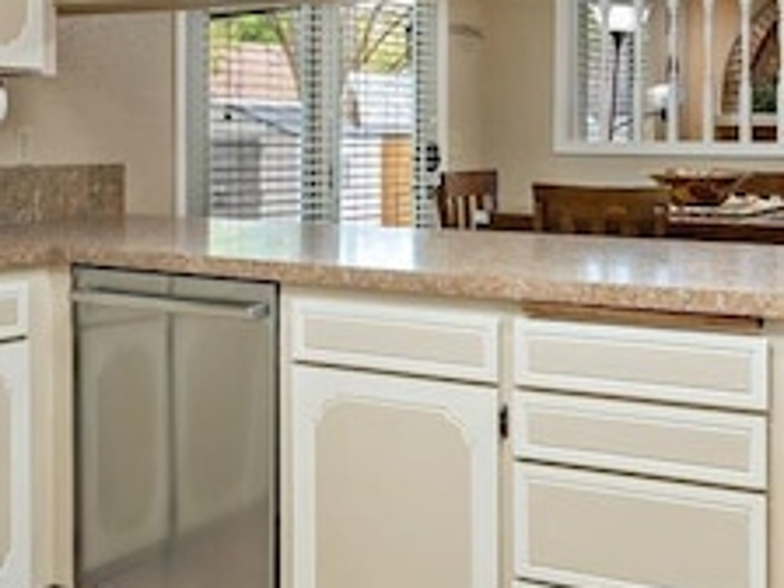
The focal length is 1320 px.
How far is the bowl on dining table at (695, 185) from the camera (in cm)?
485.2
